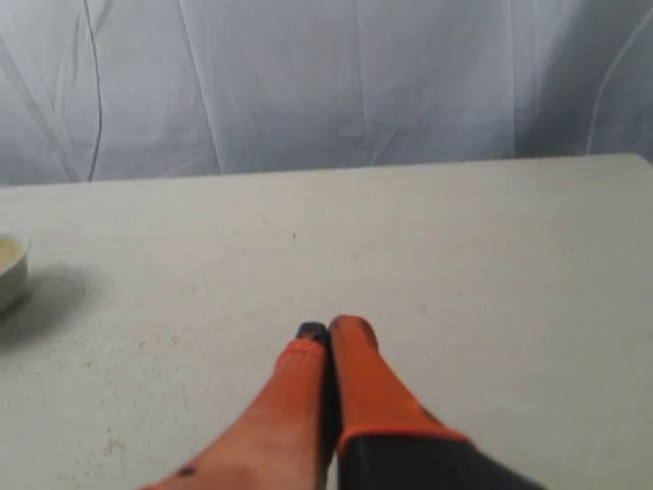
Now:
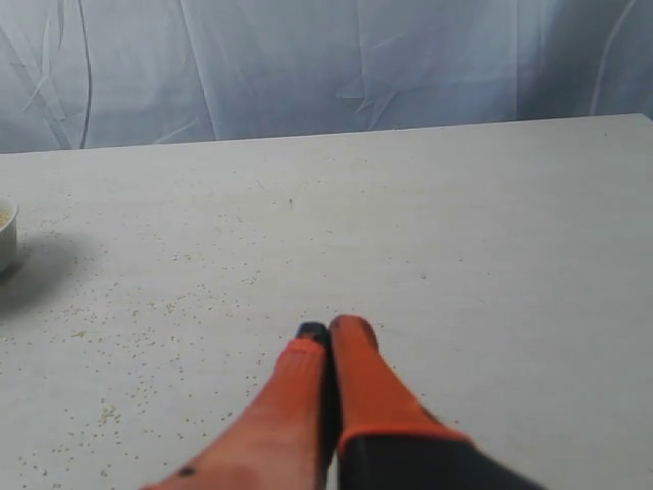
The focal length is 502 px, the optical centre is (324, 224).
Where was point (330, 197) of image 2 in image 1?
[333, 232]
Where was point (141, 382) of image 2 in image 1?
[146, 412]
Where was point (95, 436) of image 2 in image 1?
[100, 466]
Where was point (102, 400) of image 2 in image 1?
[108, 430]
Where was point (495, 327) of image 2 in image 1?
[496, 360]
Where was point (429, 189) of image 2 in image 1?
[429, 225]
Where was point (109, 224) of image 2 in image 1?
[117, 256]
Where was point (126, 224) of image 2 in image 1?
[133, 256]
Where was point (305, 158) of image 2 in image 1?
[309, 194]
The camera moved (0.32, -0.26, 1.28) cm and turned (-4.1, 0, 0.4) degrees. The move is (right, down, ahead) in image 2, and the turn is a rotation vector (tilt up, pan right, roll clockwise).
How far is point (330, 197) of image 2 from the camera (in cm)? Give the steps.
Same point in image 1: (333, 232)
Lens distortion: small
With the camera's turn undone = (333, 232) rotated by (4.1, 0, -0.4) degrees = (333, 196)
Disparity in x = 333 − 330 = 3 px, too small to triangulate
Depth by eye ≈ 53.7 cm
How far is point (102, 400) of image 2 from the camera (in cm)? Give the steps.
Same point in image 1: (108, 430)
Lens distortion: small
With the camera's turn undone = (108, 430) rotated by (4.1, 0, -0.4) degrees = (115, 391)
Disparity in x = 115 − 102 = 13 px
Pixels from centre = 115 − 324 = -209 px
Depth = (focal length × move right − pixels from centre × move ahead) / disparity = (502 × 0.32 − (-209) × 1.28) / 13 = (160.64 − (-267.52)) / 13 = 428.16 / 13 = 32.9 cm
